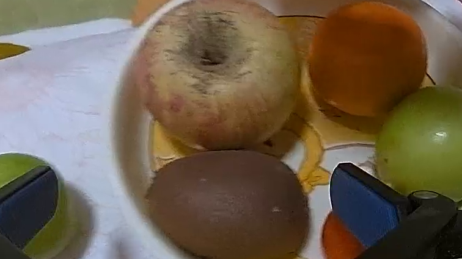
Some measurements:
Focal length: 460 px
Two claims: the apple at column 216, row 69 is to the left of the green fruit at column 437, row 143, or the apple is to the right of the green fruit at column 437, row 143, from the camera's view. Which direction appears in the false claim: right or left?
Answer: Right
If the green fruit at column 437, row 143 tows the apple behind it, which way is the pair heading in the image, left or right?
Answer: Right
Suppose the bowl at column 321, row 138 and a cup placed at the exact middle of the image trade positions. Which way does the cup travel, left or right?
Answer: Right
